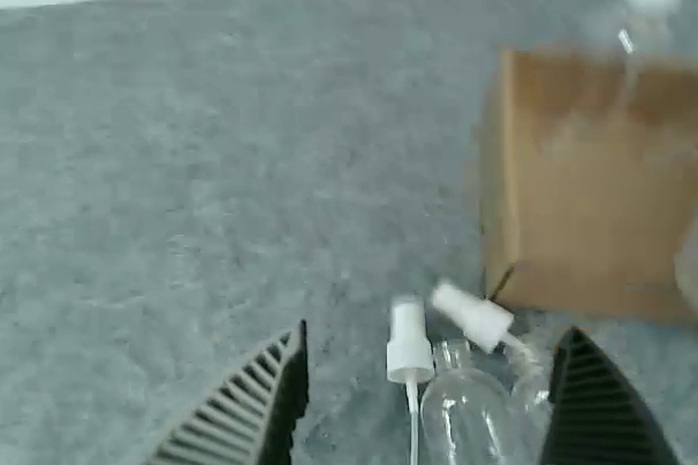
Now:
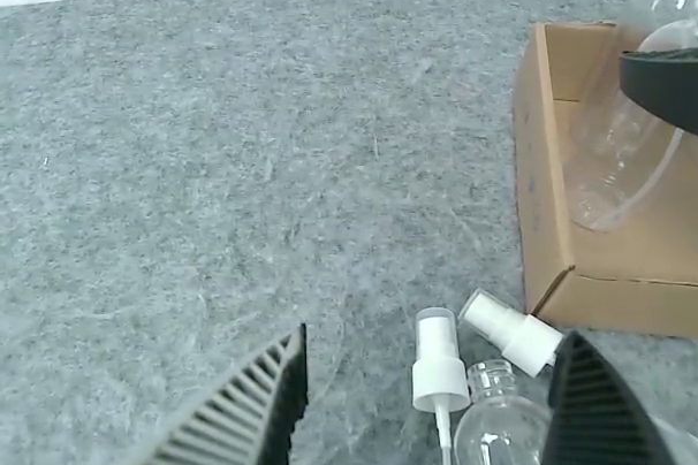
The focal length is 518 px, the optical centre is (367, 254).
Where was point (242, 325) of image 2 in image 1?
[240, 311]
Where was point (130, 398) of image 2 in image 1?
[144, 377]
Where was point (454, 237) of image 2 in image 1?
[425, 233]
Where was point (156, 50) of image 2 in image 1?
[158, 55]
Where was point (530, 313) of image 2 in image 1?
[488, 298]
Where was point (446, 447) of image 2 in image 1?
[414, 412]
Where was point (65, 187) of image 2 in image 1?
[76, 187]
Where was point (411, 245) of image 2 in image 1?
[388, 240]
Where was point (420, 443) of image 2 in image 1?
[393, 409]
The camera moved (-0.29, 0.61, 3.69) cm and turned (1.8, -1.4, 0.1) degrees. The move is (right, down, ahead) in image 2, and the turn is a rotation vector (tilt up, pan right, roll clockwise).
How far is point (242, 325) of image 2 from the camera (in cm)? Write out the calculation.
In image 1: (240, 311)
Lens distortion: small
Corrected for the turn = (240, 311) rotated by (-1.8, 1.4, -0.1) degrees = (253, 327)
Shift in x = 253 - 242 = 11 px
Pixels from centre = 253 - 367 = -114 px
Depth = (focal length · move right - pixels from centre · move ahead) / shift = (518 · (-0.29) - (-114) · 3.69) / 11 = (-150.22 - (-420.66)) / 11 = 270.44 / 11 = 24.6 cm
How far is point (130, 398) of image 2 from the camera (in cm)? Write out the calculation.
In image 1: (144, 377)
Lens distortion: small
Corrected for the turn = (144, 377) rotated by (-1.8, 1.4, -0.1) degrees = (157, 393)
Shift in x = 157 - 130 = 27 px
Pixels from centre = 157 - 367 = -210 px
Depth = (focal length · move right - pixels from centre · move ahead) / shift = (518 · (-0.29) - (-210) · 3.69) / 27 = (-150.22 - (-774.9)) / 27 = 624.68 / 27 = 23.1 cm
